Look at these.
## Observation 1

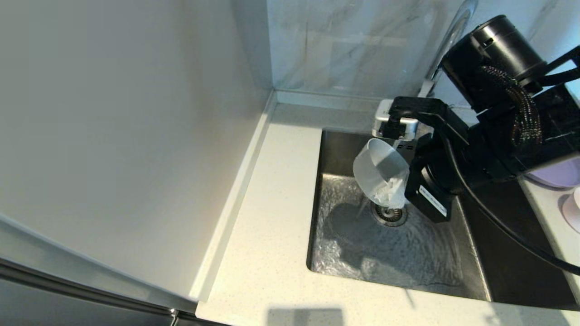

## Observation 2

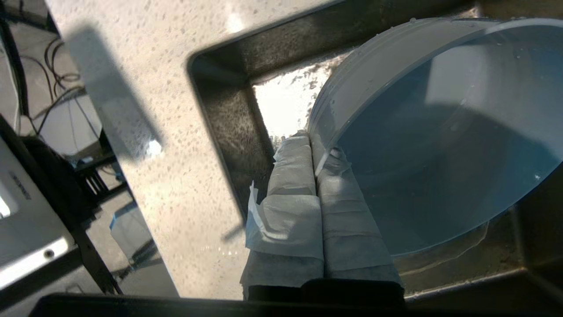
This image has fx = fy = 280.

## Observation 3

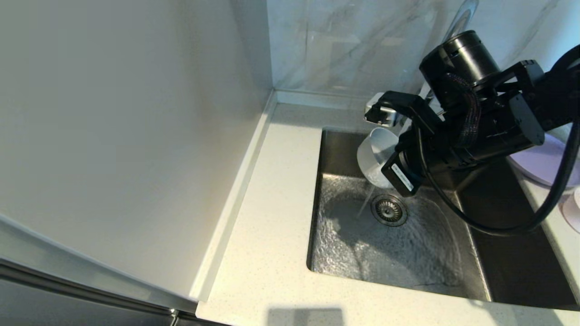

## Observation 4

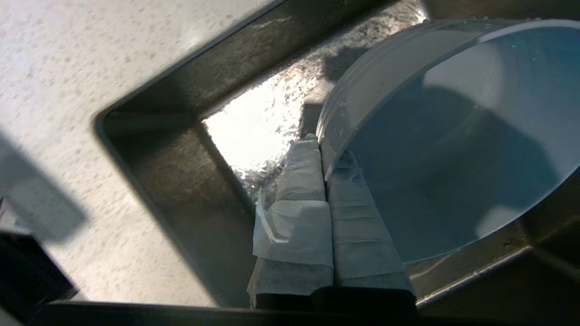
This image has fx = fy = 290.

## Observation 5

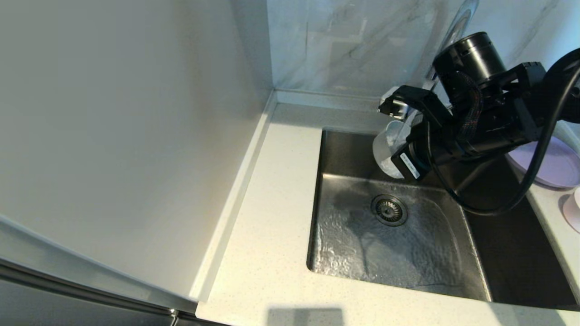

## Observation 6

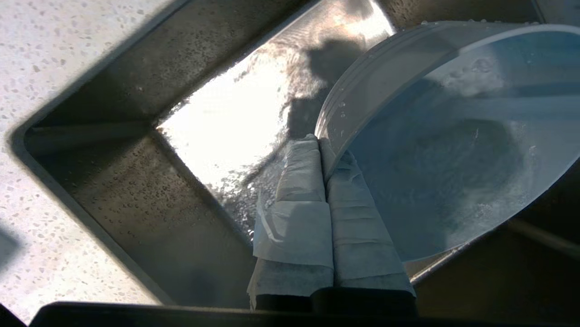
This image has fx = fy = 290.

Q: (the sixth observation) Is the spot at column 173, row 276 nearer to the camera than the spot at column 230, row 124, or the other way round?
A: the spot at column 173, row 276
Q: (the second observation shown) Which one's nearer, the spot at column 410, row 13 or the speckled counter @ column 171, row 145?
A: the speckled counter @ column 171, row 145
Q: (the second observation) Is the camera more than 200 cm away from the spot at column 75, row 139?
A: no
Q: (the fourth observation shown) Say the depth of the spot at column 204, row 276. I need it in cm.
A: 26.9 cm
